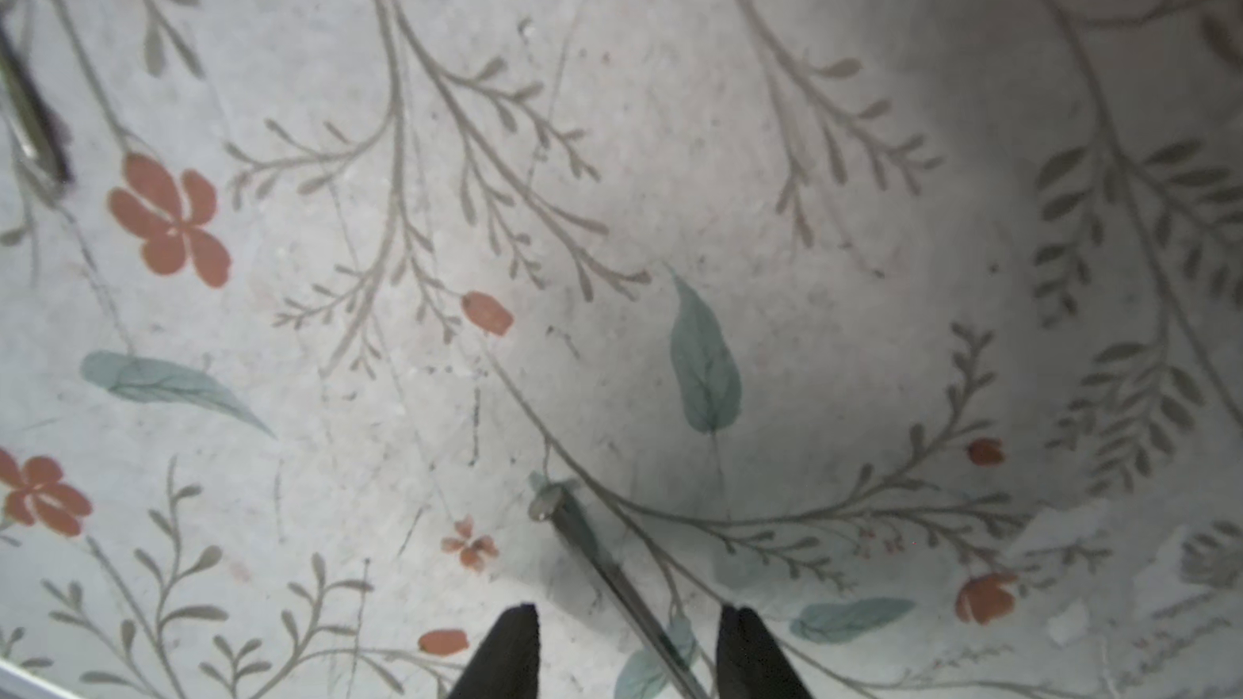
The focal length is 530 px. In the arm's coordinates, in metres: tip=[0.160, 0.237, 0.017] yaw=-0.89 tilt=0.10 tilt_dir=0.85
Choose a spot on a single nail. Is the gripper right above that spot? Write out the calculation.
Single nail: pixel (613, 573)
Spot straight below the gripper: (639, 583)
Gap right in the picture ≈ -0.005 m
Gap up in the picture ≈ 0.003 m
Picture right, in the arm's axes = (cos(yaw), sin(yaw)) = (cos(-0.89), sin(-0.89)) = (0.629, -0.777)
Picture up, in the arm's axes = (-sin(yaw), cos(yaw)) = (0.777, 0.629)
Move = gap right * picture right + gap up * picture up = -0.005 * (0.629, -0.777) + 0.003 * (0.777, 0.629) = (-0.001, 0.006) m
New position = tip + move = (0.160, 0.237) + (-0.001, 0.006) = (0.159, 0.243) m
Distance to move = sqrt((-0.001)^2 + 0.006^2) = 0.006 m
Lined up (within 0.02 m)? 0.006 < 0.02, so yes
